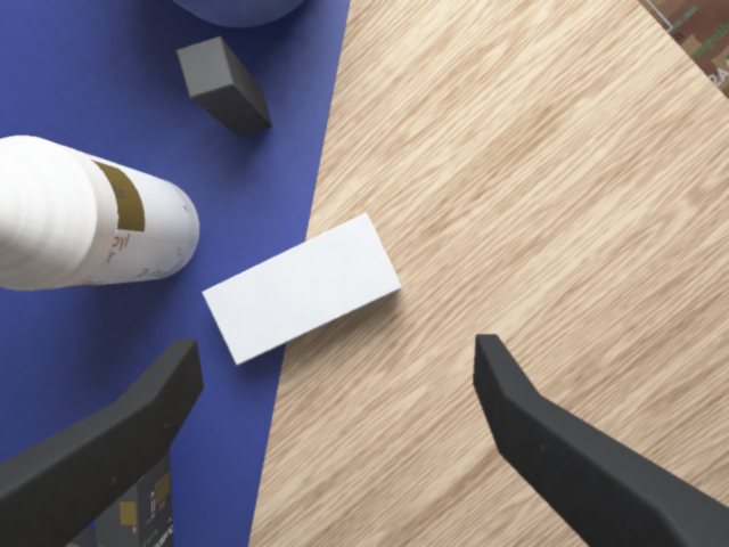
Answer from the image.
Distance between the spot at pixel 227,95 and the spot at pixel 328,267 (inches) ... 4.2
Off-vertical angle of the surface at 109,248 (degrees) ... 1
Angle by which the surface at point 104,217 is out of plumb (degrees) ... 0
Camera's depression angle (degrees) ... 86
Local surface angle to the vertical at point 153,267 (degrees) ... 0
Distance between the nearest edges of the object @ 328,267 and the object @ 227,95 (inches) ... 3.1
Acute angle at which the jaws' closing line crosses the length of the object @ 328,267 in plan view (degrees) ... 24
